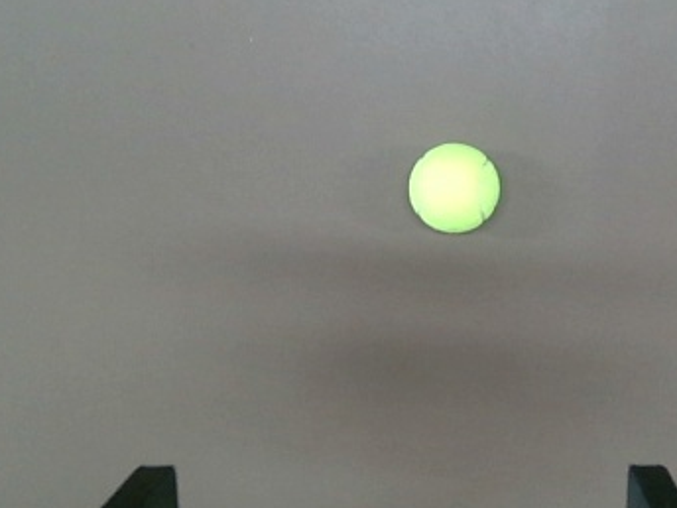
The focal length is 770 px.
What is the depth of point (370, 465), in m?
0.626
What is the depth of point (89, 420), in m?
0.630
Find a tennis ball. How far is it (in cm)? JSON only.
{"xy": [455, 188], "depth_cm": 54.1}
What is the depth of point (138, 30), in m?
0.584
